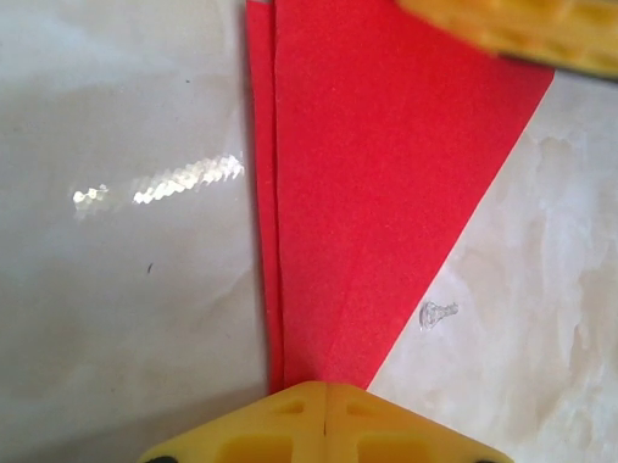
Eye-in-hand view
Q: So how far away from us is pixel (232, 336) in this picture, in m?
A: From the viewpoint of this photo, pixel (232, 336) is 0.085 m away.
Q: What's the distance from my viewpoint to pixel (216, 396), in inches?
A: Pixel (216, 396) has a depth from the camera of 3.3 in.
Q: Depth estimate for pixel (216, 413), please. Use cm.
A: Pixel (216, 413) is at a depth of 8.4 cm.
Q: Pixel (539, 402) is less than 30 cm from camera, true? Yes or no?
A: yes
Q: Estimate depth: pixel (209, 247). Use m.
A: Pixel (209, 247) appears at a camera distance of 0.082 m.
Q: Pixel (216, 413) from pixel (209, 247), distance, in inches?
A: Straight-line distance, pixel (216, 413) to pixel (209, 247): 1.1 in.
